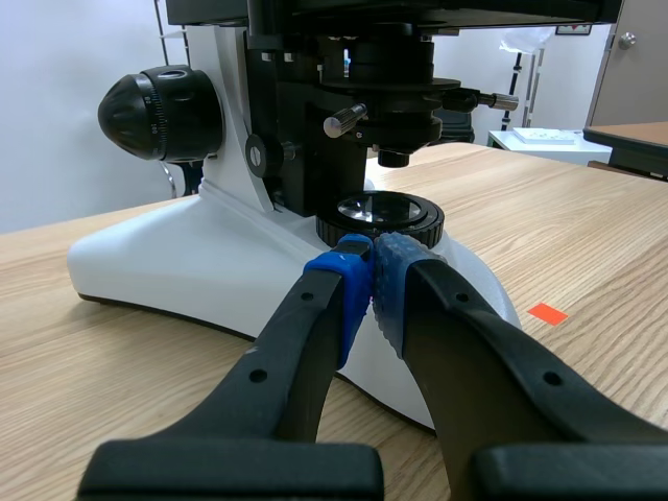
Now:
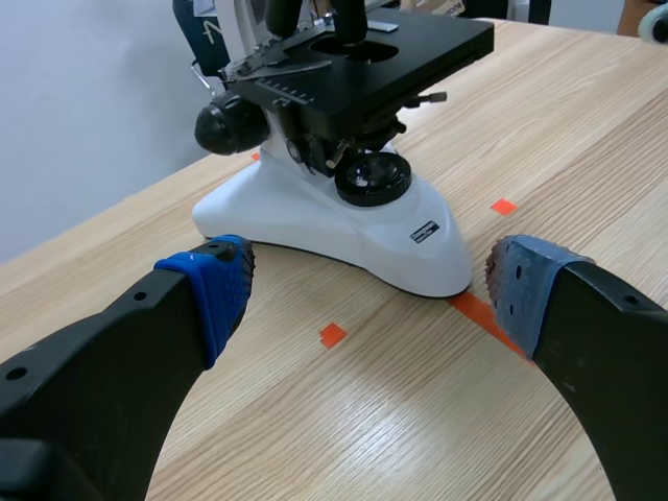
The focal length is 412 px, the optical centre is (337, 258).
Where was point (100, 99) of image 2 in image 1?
[36, 157]
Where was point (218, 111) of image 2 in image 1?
[148, 82]
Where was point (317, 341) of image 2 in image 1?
out of view
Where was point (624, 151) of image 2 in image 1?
out of view
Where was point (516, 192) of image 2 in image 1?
[559, 297]
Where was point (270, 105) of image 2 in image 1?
[238, 5]
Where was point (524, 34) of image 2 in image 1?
[512, 159]
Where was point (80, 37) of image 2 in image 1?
[35, 90]
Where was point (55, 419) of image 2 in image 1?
on the gripper
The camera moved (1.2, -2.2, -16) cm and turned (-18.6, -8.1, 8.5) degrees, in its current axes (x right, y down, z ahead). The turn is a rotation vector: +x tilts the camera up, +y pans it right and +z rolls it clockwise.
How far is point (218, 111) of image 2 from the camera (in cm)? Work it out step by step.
Same point in image 1: (148, 82)
Lens distortion: small
Without the rotation = (148, 82) rotated by (18.6, 8.1, -8.5) degrees = (147, -56)
Shift in y = -56 - 111 = -167 px
Pixels from centre = -56 - 258 = -314 px
Depth = (focal length * move down - pixels from centre * move ahead) / shift = (412 * (-2.2) - (-314) * (-16)) / (-167) = (-906.4 - 5024) / (-167) = -5930.4 / (-167) = 35.5 cm
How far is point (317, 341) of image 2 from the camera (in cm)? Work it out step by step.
Same point in image 1: out of view, so can't triangulate
Depth by eye ≈ 34.2 cm
